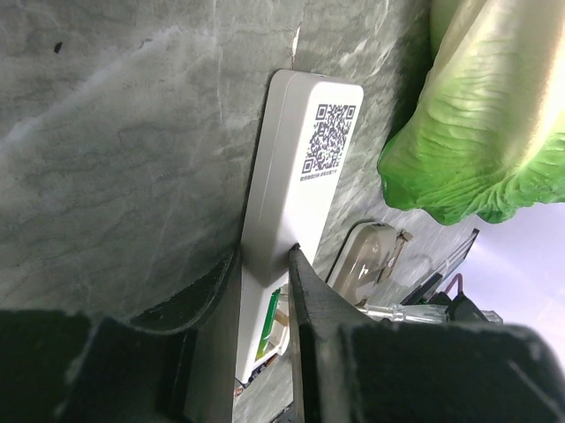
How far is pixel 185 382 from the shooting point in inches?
2.38

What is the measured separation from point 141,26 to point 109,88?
0.67 inches

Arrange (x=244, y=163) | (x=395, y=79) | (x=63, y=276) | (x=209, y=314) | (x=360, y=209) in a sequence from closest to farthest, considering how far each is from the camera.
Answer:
(x=209, y=314) → (x=63, y=276) → (x=244, y=163) → (x=395, y=79) → (x=360, y=209)

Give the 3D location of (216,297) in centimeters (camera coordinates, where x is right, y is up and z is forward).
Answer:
(-1.7, -2.2, 9.1)

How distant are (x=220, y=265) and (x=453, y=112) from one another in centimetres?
12.6

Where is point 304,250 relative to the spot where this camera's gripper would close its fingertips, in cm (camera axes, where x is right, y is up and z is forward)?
(1.6, 0.1, 0.6)

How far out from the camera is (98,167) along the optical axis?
0.303 ft

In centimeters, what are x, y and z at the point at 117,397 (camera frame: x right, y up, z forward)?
(-2.0, -2.3, 4.3)

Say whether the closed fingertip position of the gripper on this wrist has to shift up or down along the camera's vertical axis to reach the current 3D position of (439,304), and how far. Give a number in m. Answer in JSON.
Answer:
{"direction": "down", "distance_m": 0.035}

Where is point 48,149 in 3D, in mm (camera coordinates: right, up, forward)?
(-56, 15, 82)

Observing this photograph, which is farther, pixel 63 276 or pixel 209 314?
pixel 63 276

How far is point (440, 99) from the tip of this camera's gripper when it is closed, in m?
0.106

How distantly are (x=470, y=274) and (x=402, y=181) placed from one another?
65.2 cm

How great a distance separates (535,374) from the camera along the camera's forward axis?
0.103ft

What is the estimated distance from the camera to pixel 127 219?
0.107 metres

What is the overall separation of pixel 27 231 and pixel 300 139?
0.082m

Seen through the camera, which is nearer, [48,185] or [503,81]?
[48,185]

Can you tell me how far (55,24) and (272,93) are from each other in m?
0.064

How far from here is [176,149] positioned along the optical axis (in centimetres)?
10.7

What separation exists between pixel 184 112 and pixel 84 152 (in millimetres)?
30

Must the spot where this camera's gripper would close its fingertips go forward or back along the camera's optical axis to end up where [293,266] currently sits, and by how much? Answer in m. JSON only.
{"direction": "back", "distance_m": 0.031}

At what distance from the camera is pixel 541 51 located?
118 mm

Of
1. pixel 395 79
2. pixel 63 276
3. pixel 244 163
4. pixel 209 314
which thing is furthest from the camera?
pixel 395 79

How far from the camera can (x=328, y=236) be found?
0.215 m

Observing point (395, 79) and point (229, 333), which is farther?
point (395, 79)

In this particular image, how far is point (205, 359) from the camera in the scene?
0.075 meters

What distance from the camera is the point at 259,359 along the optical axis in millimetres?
178
